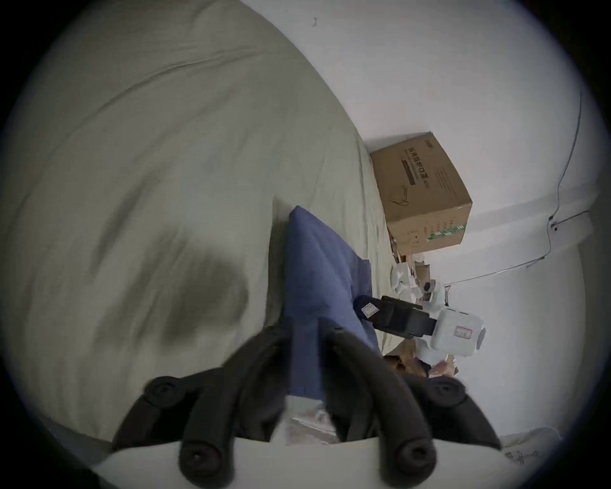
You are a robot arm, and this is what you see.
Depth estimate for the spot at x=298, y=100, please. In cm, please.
It's 30.3 cm away.
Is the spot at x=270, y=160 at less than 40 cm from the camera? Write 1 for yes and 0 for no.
1
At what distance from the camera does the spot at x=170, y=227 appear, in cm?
The depth is 9.2 cm.
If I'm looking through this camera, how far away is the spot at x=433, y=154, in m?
Roughly 0.829 m.
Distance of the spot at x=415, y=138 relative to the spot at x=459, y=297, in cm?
Looks like 278.3 cm.
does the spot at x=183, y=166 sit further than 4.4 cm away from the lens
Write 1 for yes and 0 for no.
1
